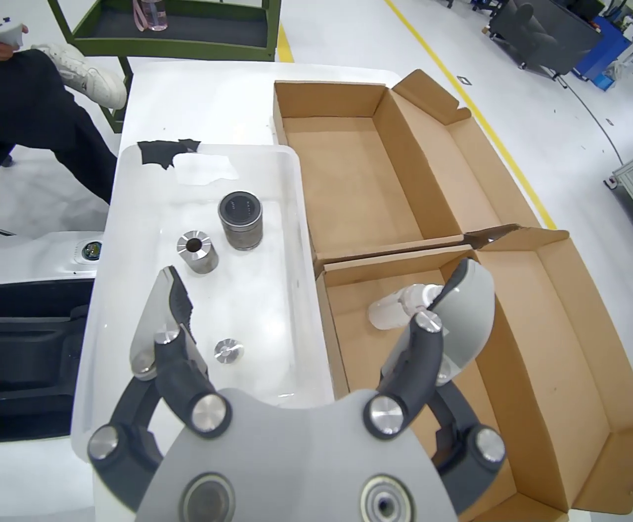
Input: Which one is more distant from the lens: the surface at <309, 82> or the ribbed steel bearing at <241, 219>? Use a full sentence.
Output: For the surface at <309, 82> versus the ribbed steel bearing at <241, 219>, the deeper object is the surface at <309, 82>.
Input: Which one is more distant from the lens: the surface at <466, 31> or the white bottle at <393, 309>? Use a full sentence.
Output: For the surface at <466, 31> versus the white bottle at <393, 309>, the deeper object is the surface at <466, 31>.
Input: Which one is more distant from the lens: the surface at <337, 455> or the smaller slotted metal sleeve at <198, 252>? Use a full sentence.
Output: For the surface at <337, 455> versus the smaller slotted metal sleeve at <198, 252>, the deeper object is the smaller slotted metal sleeve at <198, 252>.
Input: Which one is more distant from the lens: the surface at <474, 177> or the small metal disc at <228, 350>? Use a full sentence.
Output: For the surface at <474, 177> versus the small metal disc at <228, 350>, the deeper object is the surface at <474, 177>.
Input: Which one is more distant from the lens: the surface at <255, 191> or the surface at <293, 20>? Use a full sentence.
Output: For the surface at <255, 191> versus the surface at <293, 20>, the deeper object is the surface at <293, 20>.
